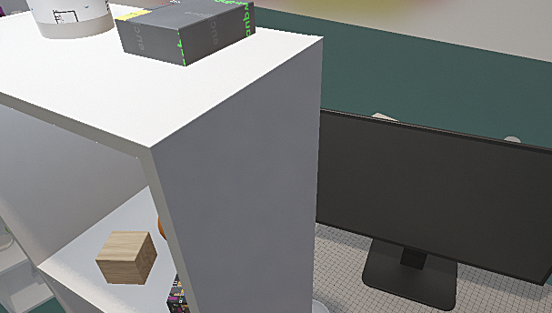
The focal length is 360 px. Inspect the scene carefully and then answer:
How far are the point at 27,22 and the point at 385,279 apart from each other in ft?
2.719

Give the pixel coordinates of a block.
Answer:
[126,257]

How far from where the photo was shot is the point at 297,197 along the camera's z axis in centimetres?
40.6

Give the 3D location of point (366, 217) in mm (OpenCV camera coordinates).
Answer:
(218, 147, 841)

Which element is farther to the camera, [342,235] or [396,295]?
[342,235]

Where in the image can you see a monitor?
[452,202]

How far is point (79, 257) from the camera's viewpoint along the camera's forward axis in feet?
1.796

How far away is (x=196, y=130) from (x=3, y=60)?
0.211m

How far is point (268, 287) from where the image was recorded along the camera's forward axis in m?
0.407

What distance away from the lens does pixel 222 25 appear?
0.317 m

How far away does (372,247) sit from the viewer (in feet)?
3.086

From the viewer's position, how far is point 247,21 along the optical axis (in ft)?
1.134

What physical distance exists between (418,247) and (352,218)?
0.551ft

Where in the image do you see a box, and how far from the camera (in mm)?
(185, 28), 283 mm

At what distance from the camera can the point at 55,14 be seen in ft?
1.139

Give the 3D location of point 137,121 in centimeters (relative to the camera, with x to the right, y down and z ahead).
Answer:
(-8.3, -2.1, 22.3)

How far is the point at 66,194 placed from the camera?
54.7 cm

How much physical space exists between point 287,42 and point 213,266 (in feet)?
0.687
